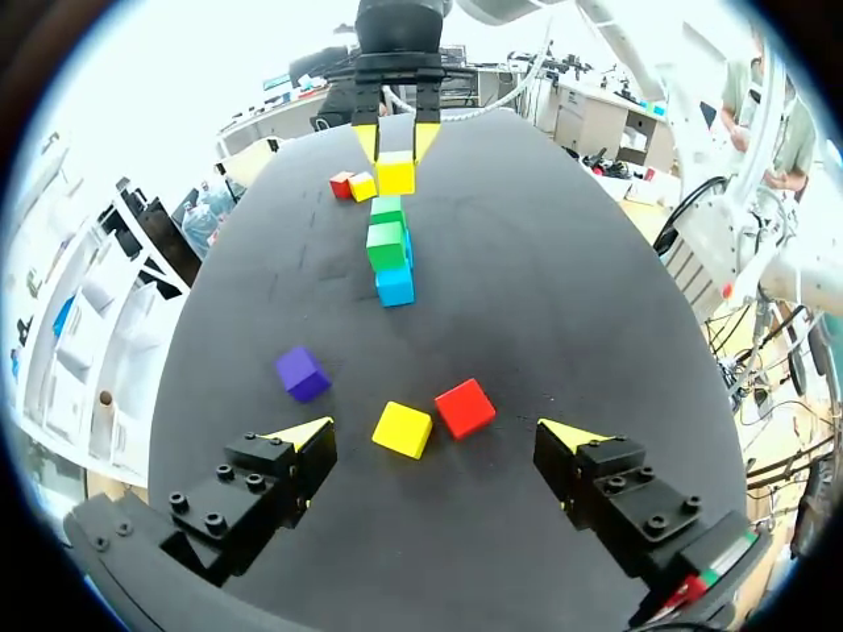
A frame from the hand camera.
Prompt: From the camera's view, is it untrue that the red cube located at x=464, y=407 is not to the left of the purple cube located at x=303, y=375?
Response: no

Prompt: Turn the image a quarter turn anticlockwise: which of the green cube located at x=385, y=242 or the purple cube located at x=303, y=375 is then nearer the left-hand edge?
Response: the green cube

Prompt: Splitting the picture with one vertical line so the purple cube located at x=303, y=375 and the red cube located at x=464, y=407 land on different sides, which side gets the red cube located at x=464, y=407: right or left?
Response: right

